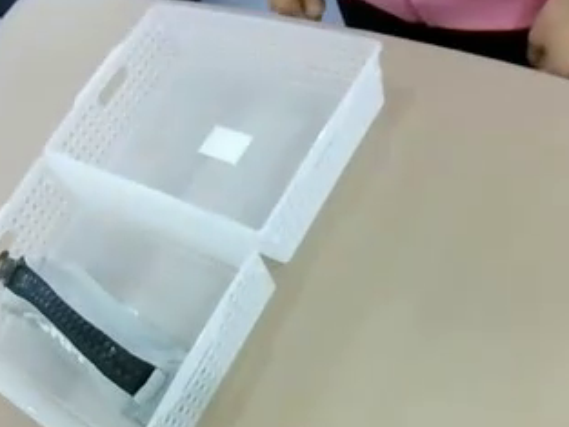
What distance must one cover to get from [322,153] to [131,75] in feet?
0.921

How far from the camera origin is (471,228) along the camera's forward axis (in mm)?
538

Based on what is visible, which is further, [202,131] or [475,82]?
[202,131]

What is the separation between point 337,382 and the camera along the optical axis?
1.664 ft

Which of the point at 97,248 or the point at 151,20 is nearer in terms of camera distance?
the point at 97,248

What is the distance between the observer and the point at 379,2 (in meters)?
0.805

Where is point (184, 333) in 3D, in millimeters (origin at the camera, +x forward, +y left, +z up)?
(576, 89, -105)

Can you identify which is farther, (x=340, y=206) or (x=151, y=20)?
(x=151, y=20)

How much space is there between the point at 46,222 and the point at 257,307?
0.889ft

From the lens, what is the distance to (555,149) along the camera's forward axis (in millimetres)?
549

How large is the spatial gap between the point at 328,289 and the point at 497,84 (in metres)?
0.257

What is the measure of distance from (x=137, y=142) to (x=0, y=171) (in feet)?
0.679

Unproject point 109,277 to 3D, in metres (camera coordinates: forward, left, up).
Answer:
(0.638, 0.173, -0.060)

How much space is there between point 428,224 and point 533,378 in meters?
0.161

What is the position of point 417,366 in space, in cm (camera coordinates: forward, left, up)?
(49.3, -10.2, -11.6)

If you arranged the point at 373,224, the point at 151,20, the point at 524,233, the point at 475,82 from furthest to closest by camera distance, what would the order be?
1. the point at 151,20
2. the point at 475,82
3. the point at 373,224
4. the point at 524,233

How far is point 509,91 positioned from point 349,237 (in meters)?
0.209

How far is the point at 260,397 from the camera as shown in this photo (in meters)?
0.523

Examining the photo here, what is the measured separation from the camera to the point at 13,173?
0.773 metres

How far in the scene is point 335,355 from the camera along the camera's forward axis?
0.520 meters

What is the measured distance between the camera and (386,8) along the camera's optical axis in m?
0.813

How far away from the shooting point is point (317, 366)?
1.705 ft

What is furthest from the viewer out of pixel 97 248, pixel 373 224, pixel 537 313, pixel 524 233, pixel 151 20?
pixel 151 20
